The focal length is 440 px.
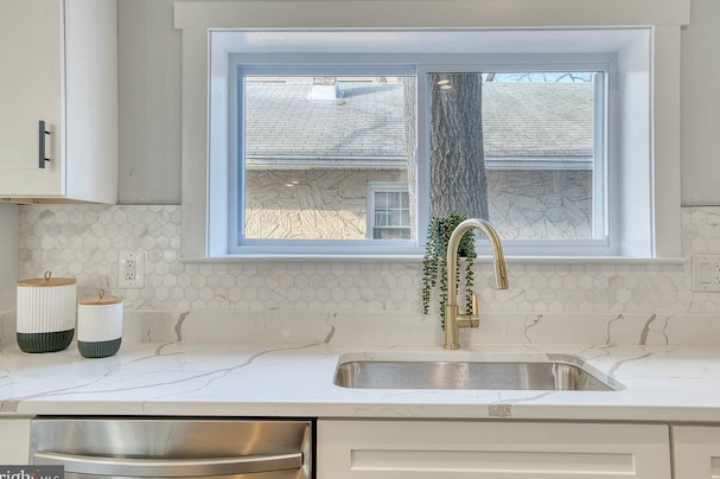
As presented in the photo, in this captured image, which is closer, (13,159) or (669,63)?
(13,159)

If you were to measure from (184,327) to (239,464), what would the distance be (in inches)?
27.0

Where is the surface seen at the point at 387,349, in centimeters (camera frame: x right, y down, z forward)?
(9, 35, 138)

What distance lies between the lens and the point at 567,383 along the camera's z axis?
1304mm

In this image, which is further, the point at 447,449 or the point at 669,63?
the point at 669,63

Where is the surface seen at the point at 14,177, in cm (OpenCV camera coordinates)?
(-92, -17, 116)

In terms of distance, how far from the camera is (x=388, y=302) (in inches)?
57.3

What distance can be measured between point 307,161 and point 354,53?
1.45 ft

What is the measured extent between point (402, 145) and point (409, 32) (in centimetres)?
39

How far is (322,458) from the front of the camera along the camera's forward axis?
906 millimetres

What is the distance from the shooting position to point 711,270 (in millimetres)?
1403

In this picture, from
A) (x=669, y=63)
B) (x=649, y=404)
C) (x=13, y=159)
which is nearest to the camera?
(x=649, y=404)

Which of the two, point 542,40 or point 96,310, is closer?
point 96,310

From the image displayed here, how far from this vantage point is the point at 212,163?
151 centimetres

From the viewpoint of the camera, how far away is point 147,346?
138cm

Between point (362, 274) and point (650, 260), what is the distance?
3.05 ft

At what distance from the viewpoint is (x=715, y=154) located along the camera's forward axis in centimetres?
141

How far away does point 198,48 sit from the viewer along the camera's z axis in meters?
1.47

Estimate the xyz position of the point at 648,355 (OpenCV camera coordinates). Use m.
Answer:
(0.85, 0.34, 1.28)

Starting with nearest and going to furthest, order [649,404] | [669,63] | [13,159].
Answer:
[649,404], [13,159], [669,63]

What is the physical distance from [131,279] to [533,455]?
1.30 m

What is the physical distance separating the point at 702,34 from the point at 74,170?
6.55ft

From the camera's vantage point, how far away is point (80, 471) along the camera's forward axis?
2.89 ft
